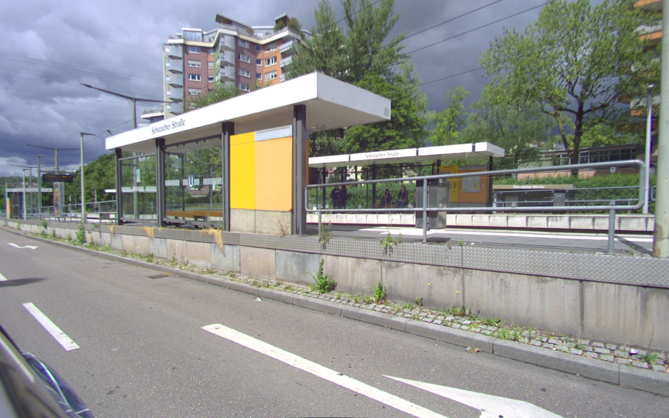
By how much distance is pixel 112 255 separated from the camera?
11.3m

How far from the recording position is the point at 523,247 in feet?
12.9

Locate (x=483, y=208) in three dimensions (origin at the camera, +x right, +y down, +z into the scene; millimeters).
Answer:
(1867, 4, 4197)

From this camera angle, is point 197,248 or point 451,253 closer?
point 451,253

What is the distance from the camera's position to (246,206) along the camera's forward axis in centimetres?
728

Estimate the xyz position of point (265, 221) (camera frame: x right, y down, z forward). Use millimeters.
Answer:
(-1264, 257, 6881)

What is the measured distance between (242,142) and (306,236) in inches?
104

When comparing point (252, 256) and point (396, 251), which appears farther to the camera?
point (252, 256)

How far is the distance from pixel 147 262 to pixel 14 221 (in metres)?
32.2

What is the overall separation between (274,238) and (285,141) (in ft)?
5.81

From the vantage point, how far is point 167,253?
31.8ft

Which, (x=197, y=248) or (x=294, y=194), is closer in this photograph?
(x=294, y=194)

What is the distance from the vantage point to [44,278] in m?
8.06

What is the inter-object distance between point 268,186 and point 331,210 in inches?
66.2

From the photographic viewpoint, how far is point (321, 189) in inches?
235

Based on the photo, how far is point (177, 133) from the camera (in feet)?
30.5

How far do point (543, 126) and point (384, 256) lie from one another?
3473 centimetres

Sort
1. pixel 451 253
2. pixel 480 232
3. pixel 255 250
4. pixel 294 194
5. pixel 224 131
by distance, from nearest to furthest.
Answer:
pixel 451 253, pixel 480 232, pixel 294 194, pixel 255 250, pixel 224 131

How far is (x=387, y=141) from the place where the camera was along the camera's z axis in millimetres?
36883

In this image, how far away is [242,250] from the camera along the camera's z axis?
24.0ft

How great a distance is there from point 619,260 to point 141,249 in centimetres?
1163

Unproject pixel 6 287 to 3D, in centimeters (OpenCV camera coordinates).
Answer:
(-661, 158, 713)

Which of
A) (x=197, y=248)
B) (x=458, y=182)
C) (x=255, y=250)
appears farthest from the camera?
(x=458, y=182)
